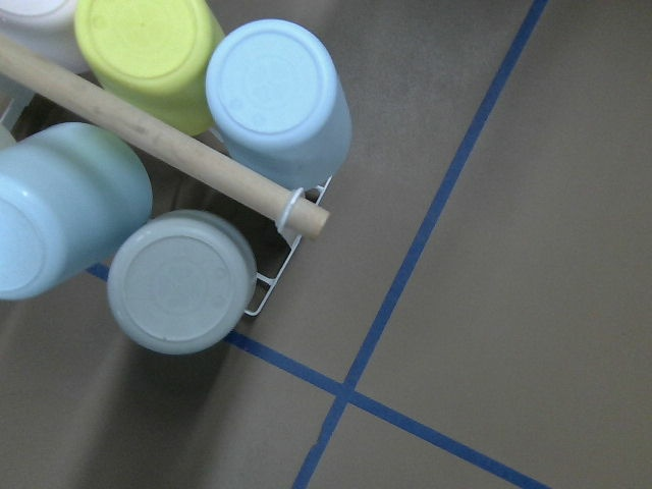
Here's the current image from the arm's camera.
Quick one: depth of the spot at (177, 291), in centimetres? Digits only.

19.6

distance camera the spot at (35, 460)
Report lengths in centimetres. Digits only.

33.8

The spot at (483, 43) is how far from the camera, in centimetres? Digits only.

37.5

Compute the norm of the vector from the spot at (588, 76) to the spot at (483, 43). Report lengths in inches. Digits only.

3.5

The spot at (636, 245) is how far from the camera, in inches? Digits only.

14.7

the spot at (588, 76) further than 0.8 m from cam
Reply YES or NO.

NO.

